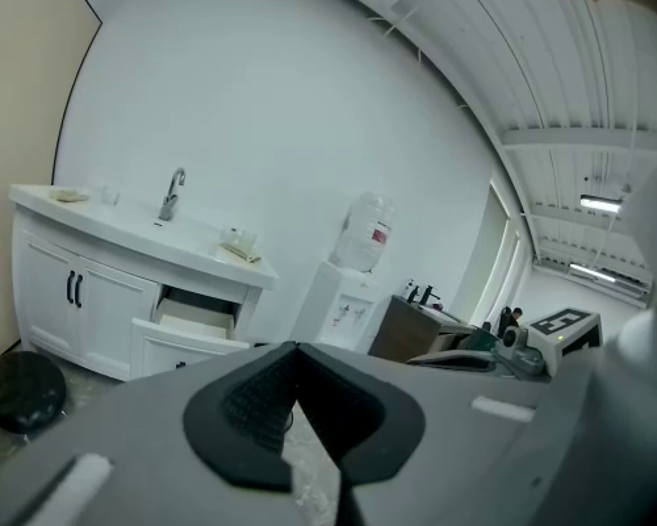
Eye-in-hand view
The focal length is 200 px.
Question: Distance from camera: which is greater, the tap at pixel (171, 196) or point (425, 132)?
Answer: point (425, 132)

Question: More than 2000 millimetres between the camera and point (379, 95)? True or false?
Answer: false

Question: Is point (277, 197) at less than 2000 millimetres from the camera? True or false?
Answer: true

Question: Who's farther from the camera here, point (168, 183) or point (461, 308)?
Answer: point (461, 308)

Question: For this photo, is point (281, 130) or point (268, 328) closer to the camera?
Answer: point (281, 130)

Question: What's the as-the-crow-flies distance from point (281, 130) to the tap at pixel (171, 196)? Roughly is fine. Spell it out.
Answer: six hundred sixty-four millimetres

